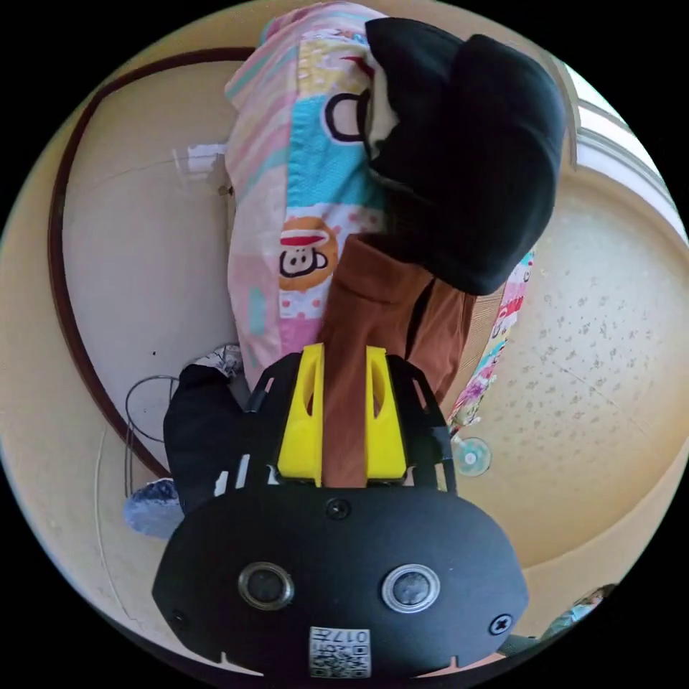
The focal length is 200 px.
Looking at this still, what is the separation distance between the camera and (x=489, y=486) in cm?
144.9

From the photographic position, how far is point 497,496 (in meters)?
1.370

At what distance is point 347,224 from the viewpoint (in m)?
0.178

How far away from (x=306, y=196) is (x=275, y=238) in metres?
0.049

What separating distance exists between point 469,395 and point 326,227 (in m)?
1.308

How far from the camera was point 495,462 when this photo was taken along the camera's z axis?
1.391 meters

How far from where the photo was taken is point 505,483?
130.9cm

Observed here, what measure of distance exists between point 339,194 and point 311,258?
68 mm

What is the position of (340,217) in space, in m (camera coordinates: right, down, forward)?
(-0.007, -0.130, 0.172)

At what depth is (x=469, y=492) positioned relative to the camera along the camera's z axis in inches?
64.65

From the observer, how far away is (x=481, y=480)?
1.520m

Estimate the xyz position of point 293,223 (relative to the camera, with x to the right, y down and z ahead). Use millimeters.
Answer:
(-50, -118, 161)

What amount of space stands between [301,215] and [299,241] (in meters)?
0.025

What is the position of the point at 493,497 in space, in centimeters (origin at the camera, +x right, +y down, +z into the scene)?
(147.5, 146.6, 141.1)

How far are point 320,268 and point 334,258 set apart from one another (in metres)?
0.017

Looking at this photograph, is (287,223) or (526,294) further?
(526,294)

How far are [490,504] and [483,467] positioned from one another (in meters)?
0.785

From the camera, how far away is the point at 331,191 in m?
0.154

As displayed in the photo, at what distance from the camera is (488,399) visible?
4.613ft
